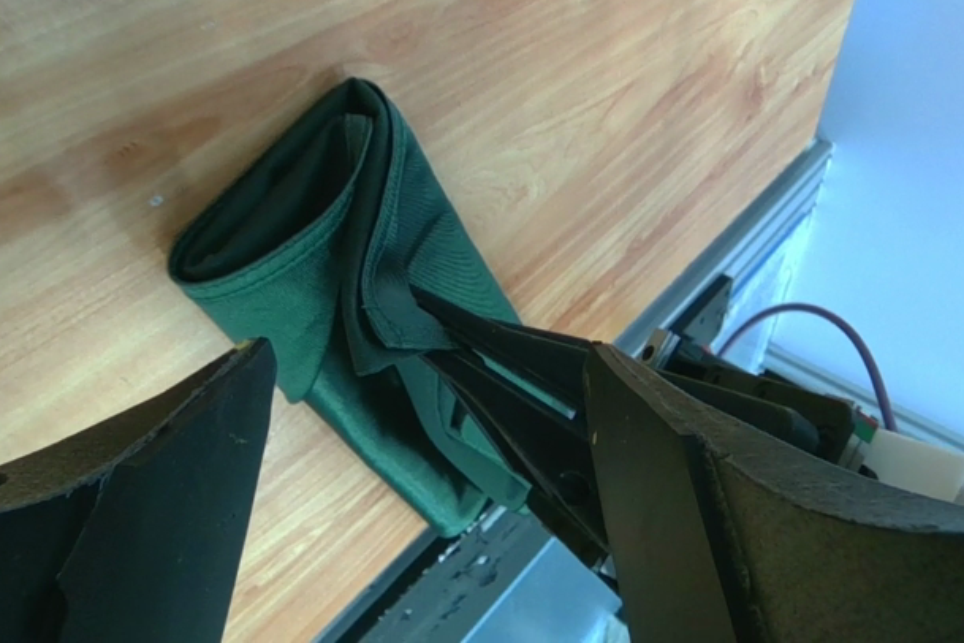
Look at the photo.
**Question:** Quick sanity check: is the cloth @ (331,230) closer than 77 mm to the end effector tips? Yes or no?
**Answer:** yes

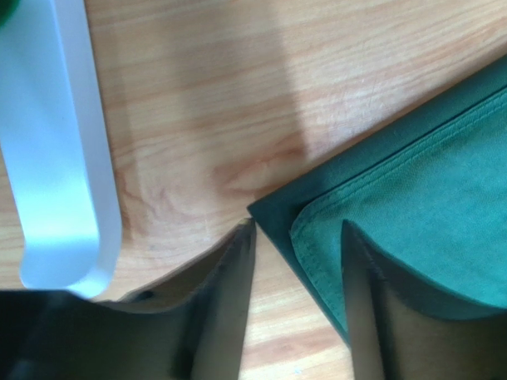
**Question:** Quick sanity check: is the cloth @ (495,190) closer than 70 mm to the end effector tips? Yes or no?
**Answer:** no

